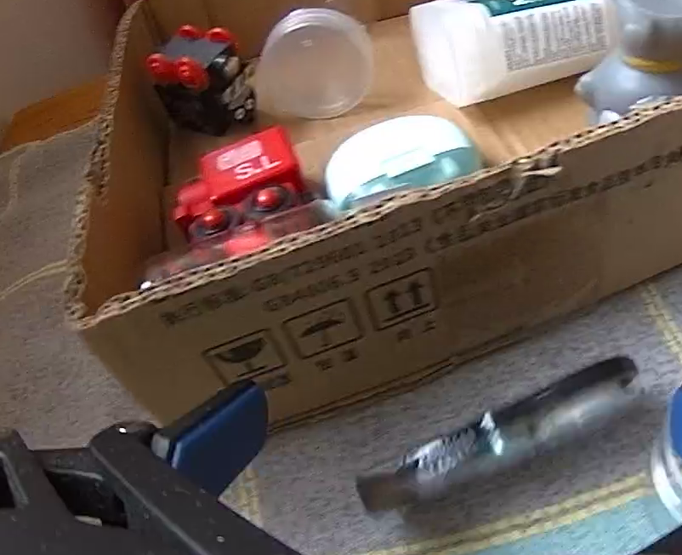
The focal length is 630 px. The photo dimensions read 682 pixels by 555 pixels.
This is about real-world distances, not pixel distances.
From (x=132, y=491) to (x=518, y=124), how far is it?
232 millimetres

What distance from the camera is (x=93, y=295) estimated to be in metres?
0.171

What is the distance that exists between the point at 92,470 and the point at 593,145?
14.2cm

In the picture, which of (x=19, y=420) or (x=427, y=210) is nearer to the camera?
(x=427, y=210)

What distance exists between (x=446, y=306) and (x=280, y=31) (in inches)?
6.31

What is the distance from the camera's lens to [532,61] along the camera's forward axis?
0.251 meters

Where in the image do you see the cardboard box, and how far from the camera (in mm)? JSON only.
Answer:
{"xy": [560, 220], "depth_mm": 175}

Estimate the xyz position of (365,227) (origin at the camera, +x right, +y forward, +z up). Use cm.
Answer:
(0.6, 15.8, 1.2)

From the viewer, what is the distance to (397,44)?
0.348 metres

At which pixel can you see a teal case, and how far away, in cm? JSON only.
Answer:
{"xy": [404, 160], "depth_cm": 23.2}

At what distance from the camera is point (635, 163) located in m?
0.167

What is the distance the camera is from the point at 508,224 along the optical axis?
0.171 m

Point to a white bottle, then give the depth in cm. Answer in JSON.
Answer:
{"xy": [510, 40], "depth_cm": 24.5}

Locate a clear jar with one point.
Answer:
(314, 60)

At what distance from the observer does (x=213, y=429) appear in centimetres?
11.9

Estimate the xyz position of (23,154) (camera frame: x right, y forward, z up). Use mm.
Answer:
(-219, 387, 77)

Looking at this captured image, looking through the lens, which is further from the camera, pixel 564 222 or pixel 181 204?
pixel 181 204

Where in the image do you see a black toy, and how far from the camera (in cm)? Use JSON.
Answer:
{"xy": [200, 82], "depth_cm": 27.9}

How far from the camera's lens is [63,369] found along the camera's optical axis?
25.1cm

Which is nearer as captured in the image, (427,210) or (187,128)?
(427,210)

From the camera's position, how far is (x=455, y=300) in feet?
0.617
